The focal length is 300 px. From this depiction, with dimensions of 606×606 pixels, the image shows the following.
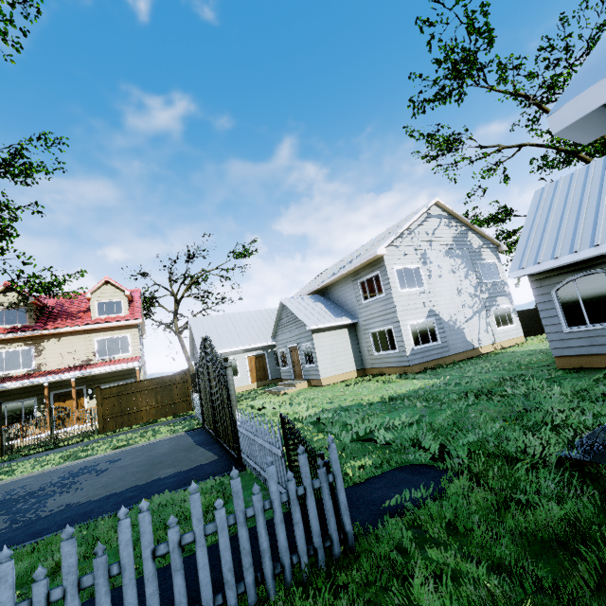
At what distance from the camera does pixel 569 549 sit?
270 cm

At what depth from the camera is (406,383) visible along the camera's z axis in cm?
1280

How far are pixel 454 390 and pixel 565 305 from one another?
4.28 meters

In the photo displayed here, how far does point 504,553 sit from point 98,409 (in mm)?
18011

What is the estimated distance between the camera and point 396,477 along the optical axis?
195 inches

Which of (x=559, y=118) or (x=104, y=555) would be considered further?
(x=104, y=555)

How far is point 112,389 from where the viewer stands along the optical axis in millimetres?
15984

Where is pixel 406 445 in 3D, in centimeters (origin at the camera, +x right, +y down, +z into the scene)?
(199, 274, 582)

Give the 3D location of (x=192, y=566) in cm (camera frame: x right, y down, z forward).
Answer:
(-130, 312, 358)

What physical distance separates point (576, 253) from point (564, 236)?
106cm

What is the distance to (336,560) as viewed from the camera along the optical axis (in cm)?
317

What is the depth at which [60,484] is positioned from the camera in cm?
855

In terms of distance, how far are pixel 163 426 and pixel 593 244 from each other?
699 inches

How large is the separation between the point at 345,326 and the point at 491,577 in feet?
51.9

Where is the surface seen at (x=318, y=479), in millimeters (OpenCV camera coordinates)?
(170, 1923, 3299)

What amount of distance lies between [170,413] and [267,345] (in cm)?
919

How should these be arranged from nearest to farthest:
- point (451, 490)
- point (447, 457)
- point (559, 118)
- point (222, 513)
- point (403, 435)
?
1. point (559, 118)
2. point (222, 513)
3. point (451, 490)
4. point (447, 457)
5. point (403, 435)

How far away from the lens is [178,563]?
261cm

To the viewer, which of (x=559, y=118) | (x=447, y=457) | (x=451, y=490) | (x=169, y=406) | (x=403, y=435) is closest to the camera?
(x=559, y=118)

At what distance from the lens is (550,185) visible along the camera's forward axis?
11.7 metres

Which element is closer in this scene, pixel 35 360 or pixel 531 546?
pixel 531 546

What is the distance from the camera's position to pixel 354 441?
732 centimetres

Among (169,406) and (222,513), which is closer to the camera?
(222,513)
